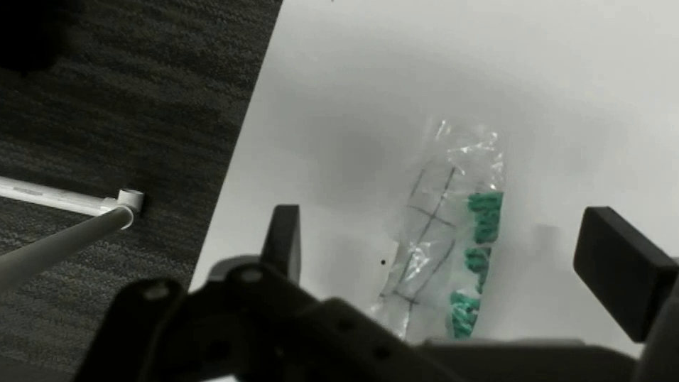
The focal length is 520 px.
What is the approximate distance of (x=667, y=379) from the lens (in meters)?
0.07

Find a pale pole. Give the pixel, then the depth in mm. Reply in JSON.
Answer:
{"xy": [15, 263], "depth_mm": 513}

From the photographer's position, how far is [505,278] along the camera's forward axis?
0.606ft

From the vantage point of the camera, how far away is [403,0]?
180 millimetres

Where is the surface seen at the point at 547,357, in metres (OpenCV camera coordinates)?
(0.037, 0.030, 0.092)

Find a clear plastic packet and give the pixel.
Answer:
[437, 235]

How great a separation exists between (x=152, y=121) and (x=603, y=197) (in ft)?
2.86

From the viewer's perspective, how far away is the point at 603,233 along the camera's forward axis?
0.15 meters

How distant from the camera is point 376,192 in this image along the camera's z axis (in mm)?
179

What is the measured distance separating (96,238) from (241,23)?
0.46 metres

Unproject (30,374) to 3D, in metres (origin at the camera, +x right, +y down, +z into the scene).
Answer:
(-0.563, 0.335, 0.949)

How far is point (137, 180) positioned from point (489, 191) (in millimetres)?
874

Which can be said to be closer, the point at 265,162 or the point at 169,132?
the point at 265,162

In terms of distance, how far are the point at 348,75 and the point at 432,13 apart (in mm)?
37

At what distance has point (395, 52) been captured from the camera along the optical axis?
0.589 feet

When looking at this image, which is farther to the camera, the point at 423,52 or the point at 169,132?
the point at 169,132

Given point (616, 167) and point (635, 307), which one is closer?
point (635, 307)

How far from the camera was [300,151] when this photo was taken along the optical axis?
0.18 metres

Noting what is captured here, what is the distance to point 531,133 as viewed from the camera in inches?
7.29
